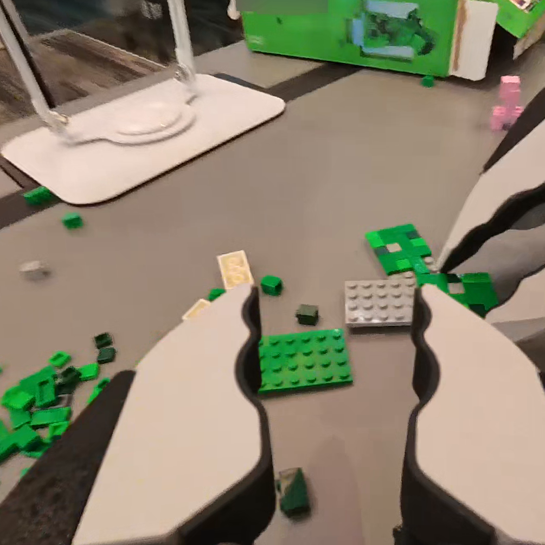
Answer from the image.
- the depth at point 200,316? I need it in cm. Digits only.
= 11.3
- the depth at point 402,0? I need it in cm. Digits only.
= 44.4
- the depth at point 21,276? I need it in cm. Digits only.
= 30.9
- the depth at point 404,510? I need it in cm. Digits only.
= 7.1
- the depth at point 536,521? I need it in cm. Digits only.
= 5.5
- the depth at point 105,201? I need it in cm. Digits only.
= 36.7
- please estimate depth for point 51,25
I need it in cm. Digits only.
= 359.3
